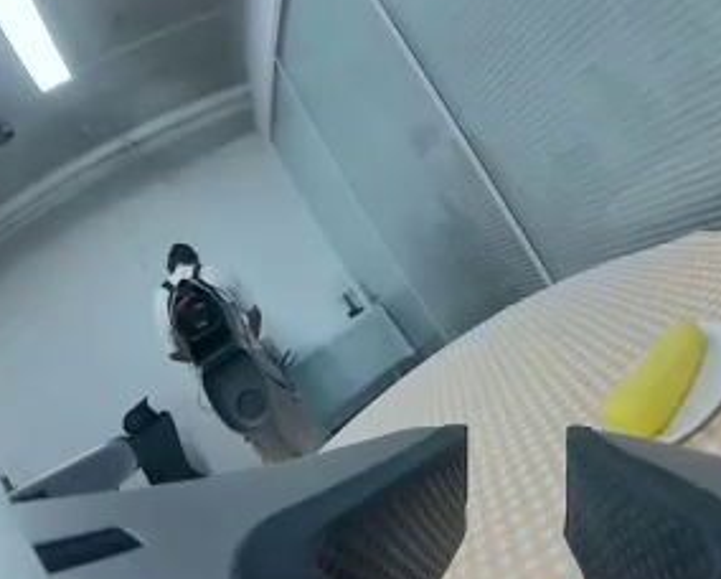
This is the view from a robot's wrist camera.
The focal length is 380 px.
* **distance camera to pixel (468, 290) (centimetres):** 163.0
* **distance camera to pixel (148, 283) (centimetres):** 313.5
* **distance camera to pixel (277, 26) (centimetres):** 187.3
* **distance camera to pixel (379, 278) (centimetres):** 263.2
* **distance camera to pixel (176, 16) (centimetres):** 259.0
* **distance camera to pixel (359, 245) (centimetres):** 259.5
